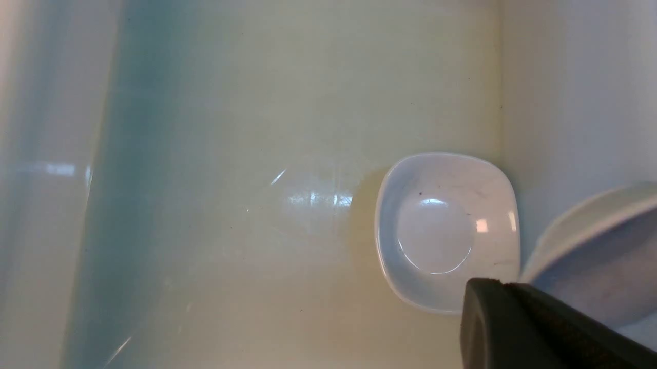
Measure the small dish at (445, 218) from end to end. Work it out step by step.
True span: about 13.3 cm
Endpoints: (447, 153), (447, 313)
Span in pixels = 313 - 153 = 160 px
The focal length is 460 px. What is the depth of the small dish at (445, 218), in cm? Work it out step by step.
Depth = focal length * true span / span in pixels = 460 * 13.3 / 160 = 38.2 cm
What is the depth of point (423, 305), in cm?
35.5
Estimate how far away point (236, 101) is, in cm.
35.6
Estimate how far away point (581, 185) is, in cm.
33.2
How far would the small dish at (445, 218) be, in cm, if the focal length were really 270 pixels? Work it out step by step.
Depth = focal length * true span / span in pixels = 270 * 13.3 / 160 = 22.4 cm
